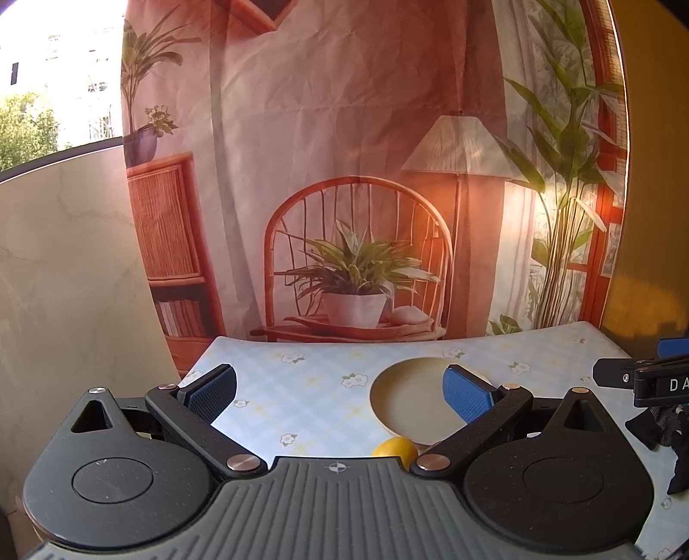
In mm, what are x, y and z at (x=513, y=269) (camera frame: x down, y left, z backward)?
(-37, -371, -617)

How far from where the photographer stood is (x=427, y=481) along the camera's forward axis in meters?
0.054

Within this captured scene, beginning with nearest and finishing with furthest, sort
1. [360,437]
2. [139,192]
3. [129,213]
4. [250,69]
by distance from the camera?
[360,437] → [250,69] → [139,192] → [129,213]

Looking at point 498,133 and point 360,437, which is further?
point 498,133

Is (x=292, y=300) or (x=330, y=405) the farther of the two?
(x=292, y=300)

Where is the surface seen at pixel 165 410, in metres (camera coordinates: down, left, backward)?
(0.034, 0.048, -0.076)

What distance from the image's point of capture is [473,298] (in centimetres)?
65.1

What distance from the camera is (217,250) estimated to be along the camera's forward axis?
647 mm

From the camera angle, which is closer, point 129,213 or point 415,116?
point 415,116

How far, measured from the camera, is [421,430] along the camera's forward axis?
1.290 ft

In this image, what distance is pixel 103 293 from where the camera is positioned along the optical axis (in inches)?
31.07

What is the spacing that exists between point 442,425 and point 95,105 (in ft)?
4.600

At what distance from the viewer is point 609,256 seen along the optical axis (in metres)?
0.570

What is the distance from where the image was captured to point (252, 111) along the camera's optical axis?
1.723ft

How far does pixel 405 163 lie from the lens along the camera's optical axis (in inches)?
21.50

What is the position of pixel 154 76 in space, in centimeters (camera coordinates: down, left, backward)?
(-44.7, 38.9, -49.3)

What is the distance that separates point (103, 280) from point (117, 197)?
9.87 inches

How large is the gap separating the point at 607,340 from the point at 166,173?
3.301 feet

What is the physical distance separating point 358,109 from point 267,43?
0.224 m

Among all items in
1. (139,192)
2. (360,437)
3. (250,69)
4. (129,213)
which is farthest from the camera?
(129,213)

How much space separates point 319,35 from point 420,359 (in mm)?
597

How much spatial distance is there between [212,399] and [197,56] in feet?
2.180

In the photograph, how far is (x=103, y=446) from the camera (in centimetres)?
5.3
